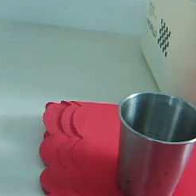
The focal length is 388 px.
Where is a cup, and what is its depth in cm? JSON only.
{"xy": [160, 145], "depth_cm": 29.7}
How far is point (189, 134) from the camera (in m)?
0.341
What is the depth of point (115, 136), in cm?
40.9
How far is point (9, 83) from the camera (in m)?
0.489
